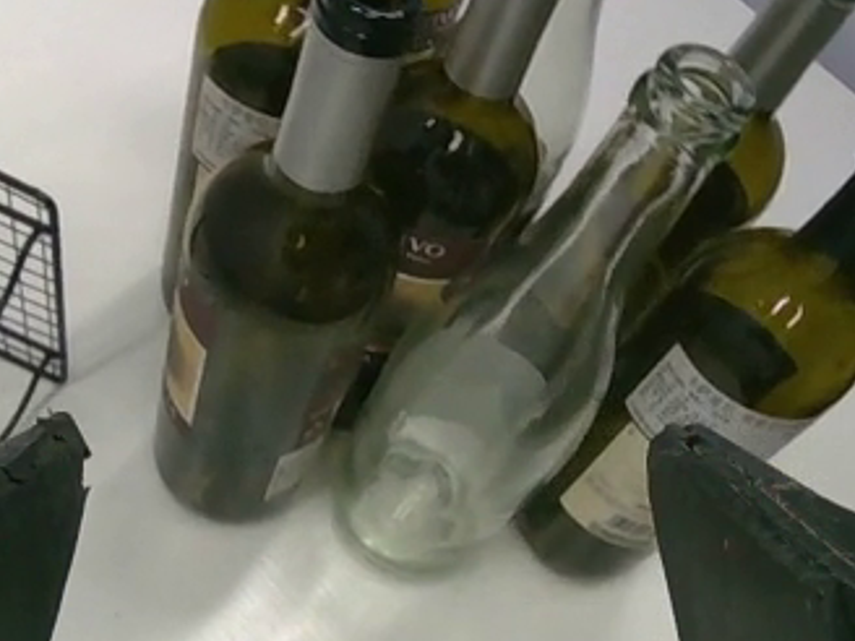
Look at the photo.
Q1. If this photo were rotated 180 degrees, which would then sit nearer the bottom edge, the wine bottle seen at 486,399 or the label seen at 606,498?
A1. The wine bottle.

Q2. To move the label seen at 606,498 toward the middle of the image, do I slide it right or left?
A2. Left.

